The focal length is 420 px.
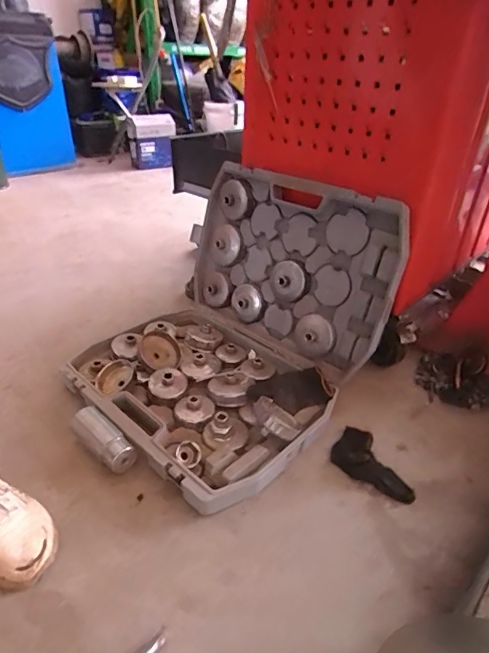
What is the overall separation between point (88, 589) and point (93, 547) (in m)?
0.060

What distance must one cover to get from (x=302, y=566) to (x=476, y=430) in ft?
1.542

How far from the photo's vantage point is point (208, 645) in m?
0.512

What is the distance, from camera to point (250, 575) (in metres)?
0.574

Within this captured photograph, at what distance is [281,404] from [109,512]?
1.117ft

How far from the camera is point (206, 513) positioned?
640 mm

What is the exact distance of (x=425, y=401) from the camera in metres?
0.902

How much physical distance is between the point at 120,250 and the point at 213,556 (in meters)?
1.177

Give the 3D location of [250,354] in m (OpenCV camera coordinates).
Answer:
(0.015, 0.062, 0.956)

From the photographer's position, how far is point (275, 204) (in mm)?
921

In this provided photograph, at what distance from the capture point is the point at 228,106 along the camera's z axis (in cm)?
254.4

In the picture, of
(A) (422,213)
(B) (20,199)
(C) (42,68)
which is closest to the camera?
(A) (422,213)

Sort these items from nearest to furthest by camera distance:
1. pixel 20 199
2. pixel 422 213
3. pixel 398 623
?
pixel 398 623, pixel 422 213, pixel 20 199

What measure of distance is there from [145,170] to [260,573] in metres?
2.230

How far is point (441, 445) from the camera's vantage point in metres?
0.780

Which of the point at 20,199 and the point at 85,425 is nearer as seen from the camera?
the point at 85,425

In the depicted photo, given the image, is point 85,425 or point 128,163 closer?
point 85,425

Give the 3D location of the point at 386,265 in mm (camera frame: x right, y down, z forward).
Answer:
(256, -110, 761)

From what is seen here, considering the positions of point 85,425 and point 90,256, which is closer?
point 85,425

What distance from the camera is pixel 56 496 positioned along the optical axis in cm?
67.3

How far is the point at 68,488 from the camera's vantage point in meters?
0.687

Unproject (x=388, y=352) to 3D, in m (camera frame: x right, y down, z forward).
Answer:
(0.322, 0.058, 0.942)

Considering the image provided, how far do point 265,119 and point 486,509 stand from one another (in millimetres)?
834
